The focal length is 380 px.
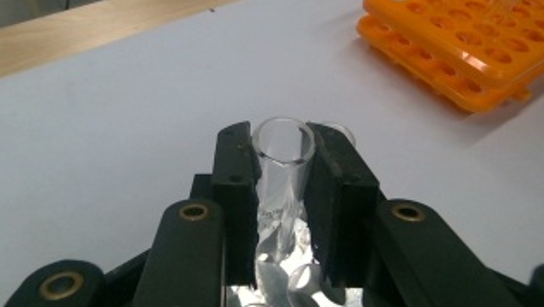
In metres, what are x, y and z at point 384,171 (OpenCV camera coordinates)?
(0.072, 0.012, 0.251)

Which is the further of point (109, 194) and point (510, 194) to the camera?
point (510, 194)

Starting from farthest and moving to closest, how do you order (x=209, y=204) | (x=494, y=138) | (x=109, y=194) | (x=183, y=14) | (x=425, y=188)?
1. (x=183, y=14)
2. (x=494, y=138)
3. (x=425, y=188)
4. (x=109, y=194)
5. (x=209, y=204)

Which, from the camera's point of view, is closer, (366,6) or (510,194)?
(510,194)

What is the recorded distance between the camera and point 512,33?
28.1cm

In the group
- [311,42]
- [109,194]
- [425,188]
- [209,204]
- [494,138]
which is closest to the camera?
[209,204]

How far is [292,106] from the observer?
28.0 centimetres

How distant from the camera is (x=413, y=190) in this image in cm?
24.4

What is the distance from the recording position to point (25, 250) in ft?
0.613

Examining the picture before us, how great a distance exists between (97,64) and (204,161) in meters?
0.129

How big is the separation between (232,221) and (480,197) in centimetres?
21.7

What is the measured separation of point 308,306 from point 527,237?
195mm

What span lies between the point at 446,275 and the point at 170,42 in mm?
298

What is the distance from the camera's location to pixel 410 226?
0.232ft

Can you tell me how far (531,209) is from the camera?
0.246 metres

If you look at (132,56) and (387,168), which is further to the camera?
(132,56)

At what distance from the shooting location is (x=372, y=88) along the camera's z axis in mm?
302

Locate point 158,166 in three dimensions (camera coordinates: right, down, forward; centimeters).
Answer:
(-7.2, 0.8, 23.1)

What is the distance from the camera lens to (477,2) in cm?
30.6

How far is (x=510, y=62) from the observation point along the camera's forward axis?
26.2 centimetres

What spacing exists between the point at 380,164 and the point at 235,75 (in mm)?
128

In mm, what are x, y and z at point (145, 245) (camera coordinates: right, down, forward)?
(-69, 50, 198)
